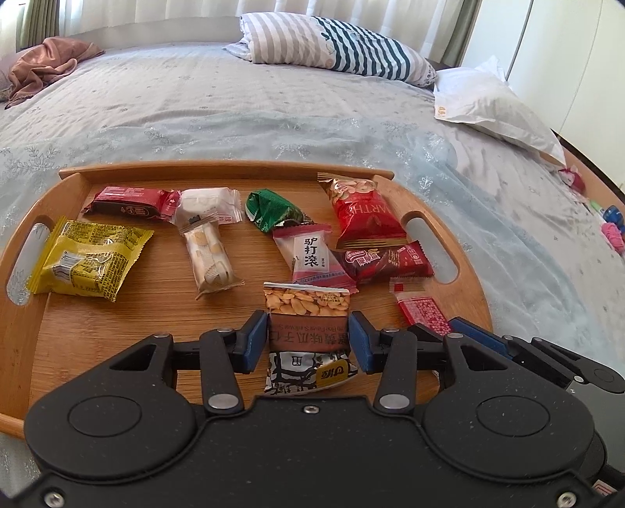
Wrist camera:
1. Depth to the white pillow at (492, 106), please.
71.4 cm
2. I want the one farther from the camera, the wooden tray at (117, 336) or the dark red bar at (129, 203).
the dark red bar
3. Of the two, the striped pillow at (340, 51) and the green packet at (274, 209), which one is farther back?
the striped pillow
